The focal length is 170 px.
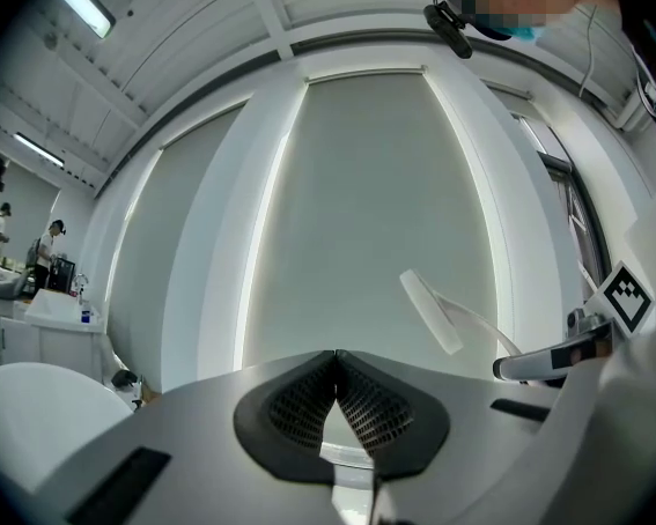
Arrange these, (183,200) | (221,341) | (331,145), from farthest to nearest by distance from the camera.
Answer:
(183,200), (331,145), (221,341)

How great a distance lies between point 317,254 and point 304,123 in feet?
2.444

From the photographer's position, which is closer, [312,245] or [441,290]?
[441,290]

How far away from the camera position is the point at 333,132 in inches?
27.43

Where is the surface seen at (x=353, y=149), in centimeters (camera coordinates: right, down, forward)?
(10.0, -46.1, 63.7)

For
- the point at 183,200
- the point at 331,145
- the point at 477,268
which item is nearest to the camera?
the point at 477,268

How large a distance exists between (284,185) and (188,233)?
40.3 cm

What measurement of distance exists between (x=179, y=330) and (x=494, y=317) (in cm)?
92.4

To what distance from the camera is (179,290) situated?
45.6cm

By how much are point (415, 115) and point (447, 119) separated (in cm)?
14.9

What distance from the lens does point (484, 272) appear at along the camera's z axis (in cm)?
40.5

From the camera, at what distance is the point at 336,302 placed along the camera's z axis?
0.498 metres

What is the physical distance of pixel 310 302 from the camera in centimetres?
51.8

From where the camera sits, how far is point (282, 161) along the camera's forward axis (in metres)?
0.720

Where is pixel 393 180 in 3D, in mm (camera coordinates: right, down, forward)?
(228, -287, 555)

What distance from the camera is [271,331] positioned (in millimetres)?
525

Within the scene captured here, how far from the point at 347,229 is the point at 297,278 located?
222 millimetres

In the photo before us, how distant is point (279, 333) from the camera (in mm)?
517

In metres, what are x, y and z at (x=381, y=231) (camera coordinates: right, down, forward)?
(0.163, -0.095, 0.518)

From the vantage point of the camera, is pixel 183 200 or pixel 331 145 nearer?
pixel 331 145

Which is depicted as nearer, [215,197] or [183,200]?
[215,197]

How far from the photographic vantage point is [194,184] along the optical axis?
908mm

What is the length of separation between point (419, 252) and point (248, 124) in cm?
89.0
